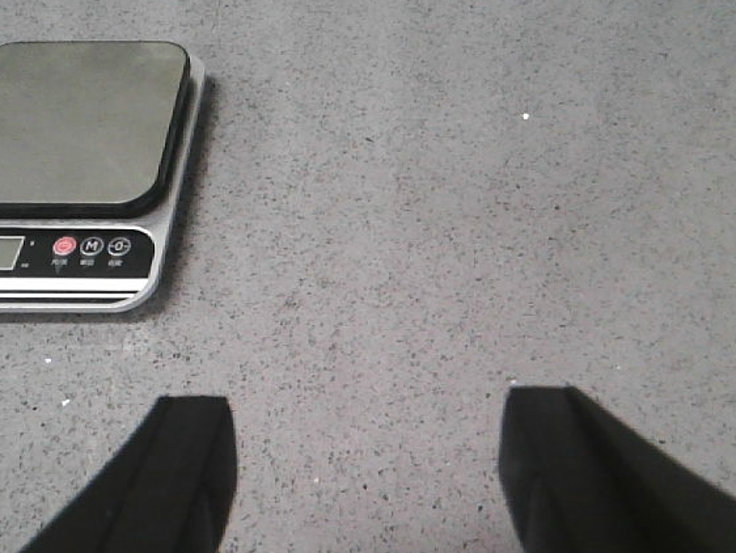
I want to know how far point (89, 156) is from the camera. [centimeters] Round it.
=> About 36 centimeters.
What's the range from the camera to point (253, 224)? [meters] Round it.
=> Close to 0.38 meters.
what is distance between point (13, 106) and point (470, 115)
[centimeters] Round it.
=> roughly 29 centimeters
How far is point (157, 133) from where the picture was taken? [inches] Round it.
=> About 15 inches from the camera.
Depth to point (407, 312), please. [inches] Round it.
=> Point (407, 312) sits about 14 inches away.
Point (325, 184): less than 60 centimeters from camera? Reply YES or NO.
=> YES.
